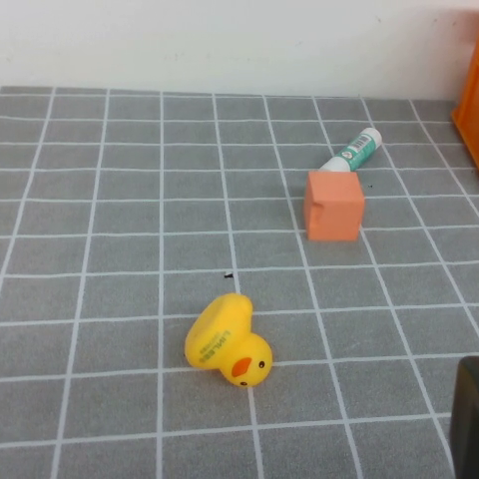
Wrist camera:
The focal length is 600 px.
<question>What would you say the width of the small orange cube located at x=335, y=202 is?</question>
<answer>roughly 0.043 m</answer>
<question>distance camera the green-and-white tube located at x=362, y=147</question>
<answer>0.518 m or so.</answer>
